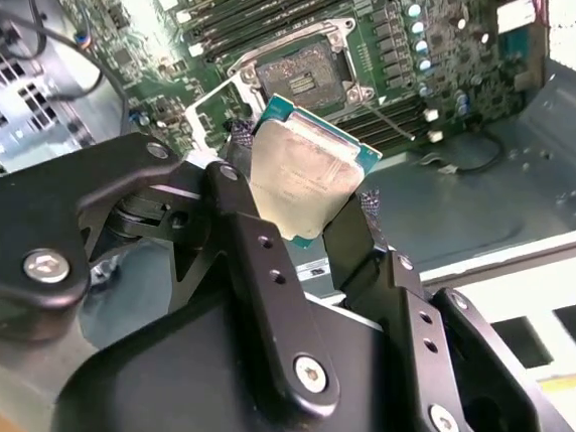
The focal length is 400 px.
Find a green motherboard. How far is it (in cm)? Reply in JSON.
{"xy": [200, 42], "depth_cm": 29.1}
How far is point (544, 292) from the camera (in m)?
0.245
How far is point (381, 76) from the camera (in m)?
0.312
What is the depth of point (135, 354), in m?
0.057
